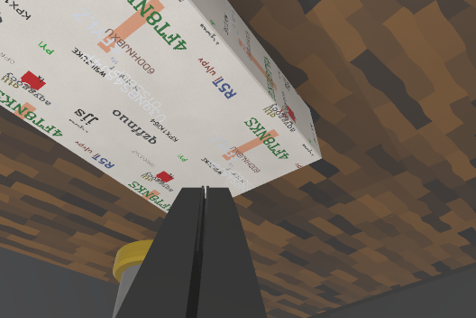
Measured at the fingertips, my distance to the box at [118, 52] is 7.9 cm.
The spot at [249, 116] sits 6.9 cm from the gripper's fingertips.
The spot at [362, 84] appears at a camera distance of 22.4 cm.
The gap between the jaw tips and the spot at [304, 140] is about 8.8 cm.
